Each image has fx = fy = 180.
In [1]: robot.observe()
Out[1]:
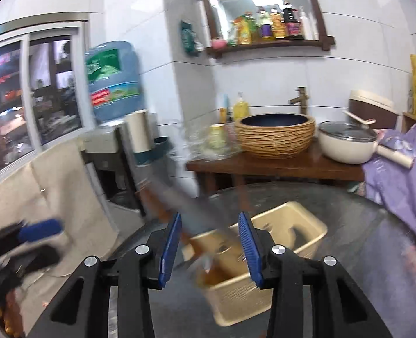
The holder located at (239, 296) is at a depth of 15.6cm.
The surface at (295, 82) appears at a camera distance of 86.5cm.
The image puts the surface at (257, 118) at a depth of 93.9cm.
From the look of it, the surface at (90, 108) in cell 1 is 83.3cm from the camera.
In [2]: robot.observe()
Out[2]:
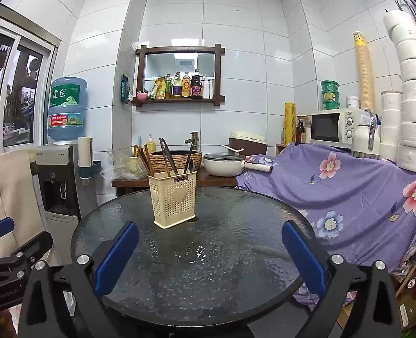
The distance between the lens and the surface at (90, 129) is 101.1cm.
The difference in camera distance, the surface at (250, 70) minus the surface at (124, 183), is 39.1cm.
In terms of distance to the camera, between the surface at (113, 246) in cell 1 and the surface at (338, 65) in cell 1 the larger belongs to the surface at (113, 246) in cell 1.
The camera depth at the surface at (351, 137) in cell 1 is 48.8cm.
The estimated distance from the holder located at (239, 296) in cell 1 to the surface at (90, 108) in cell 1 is 110.1cm.
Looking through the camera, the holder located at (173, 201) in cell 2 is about 52.2cm away.
